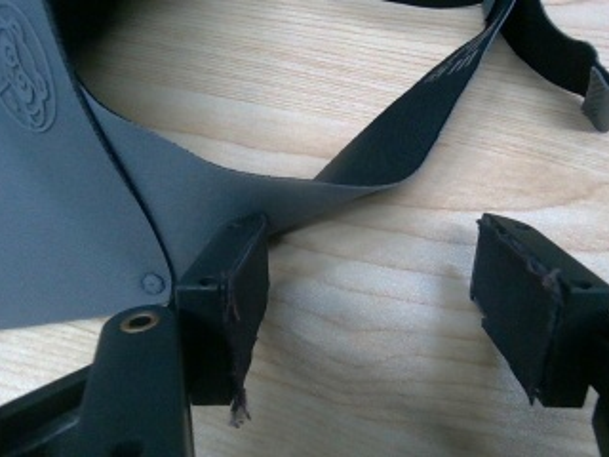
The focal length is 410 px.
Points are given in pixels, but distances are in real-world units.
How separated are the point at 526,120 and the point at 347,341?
0.109 m

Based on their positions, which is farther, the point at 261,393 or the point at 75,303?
the point at 75,303

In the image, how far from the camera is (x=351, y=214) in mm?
147

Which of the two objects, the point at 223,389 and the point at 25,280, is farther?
the point at 25,280

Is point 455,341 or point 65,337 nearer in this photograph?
point 455,341

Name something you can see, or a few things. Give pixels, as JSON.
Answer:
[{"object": "visor", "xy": [33, 191]}]

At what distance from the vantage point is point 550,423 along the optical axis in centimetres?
11.5

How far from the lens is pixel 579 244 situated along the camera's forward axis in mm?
133

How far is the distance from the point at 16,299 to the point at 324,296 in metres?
0.112

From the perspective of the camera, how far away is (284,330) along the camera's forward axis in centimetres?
13.4

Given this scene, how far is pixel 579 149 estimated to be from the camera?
0.147 metres

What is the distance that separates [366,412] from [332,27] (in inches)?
6.09

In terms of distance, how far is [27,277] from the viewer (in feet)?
0.499

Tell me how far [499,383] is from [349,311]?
0.165 ft

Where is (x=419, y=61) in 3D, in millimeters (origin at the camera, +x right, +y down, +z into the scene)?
(49, -70, 171)

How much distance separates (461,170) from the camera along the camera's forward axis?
5.90 inches

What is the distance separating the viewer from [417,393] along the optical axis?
0.402ft

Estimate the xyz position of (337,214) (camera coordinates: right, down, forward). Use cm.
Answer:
(1.2, -0.5, 14.8)
